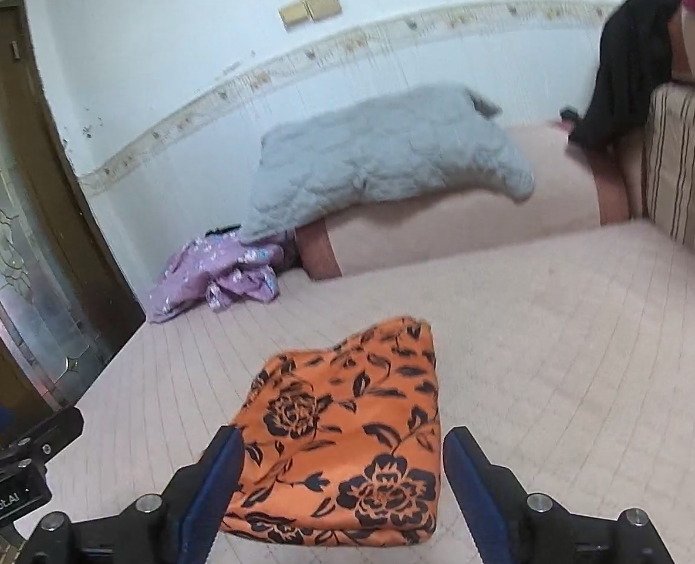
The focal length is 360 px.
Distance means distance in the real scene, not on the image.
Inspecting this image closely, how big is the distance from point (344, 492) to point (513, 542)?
0.23 m

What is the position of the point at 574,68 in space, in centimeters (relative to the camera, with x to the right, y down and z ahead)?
(65.5, -65.8, 76.4)

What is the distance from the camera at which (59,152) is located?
101.7 cm

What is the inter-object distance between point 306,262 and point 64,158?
1.13m

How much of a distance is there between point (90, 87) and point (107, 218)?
577 millimetres

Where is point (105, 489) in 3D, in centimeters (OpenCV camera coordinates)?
(-36.4, 29.3, 37.8)

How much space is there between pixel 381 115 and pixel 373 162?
18.7cm

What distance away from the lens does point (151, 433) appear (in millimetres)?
480

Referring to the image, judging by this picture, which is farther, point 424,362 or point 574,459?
point 424,362

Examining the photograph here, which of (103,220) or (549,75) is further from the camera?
(103,220)

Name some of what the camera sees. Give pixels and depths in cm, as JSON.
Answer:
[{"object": "pink quilted bed", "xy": [599, 366], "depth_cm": 34.2}, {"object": "crumpled purple garment", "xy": [217, 272], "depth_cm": 79.7}]

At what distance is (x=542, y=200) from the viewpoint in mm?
685

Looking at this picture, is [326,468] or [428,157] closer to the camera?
[326,468]

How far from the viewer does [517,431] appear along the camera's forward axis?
1.024 ft

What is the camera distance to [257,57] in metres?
0.93

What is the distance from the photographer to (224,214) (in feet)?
3.94

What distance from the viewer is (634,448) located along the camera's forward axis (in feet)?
0.76

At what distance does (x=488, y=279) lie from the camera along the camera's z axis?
0.61 meters
